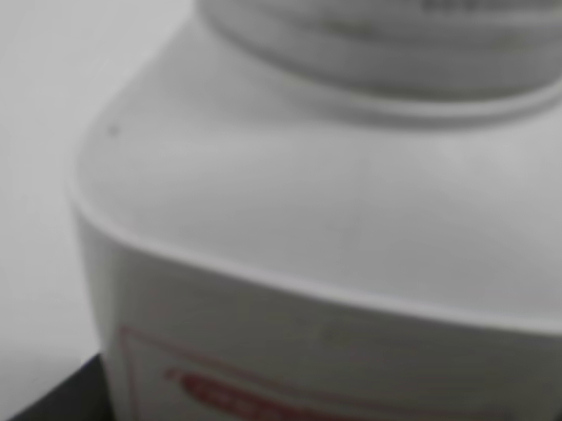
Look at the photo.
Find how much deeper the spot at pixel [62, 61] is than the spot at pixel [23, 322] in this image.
about 5.3 in
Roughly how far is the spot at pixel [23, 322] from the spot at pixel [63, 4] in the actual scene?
about 10.9 in
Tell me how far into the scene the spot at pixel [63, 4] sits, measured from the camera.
about 14.5 in
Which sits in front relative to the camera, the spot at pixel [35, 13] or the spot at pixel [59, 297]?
the spot at pixel [59, 297]
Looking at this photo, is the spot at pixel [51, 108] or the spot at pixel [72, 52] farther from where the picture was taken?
the spot at pixel [72, 52]
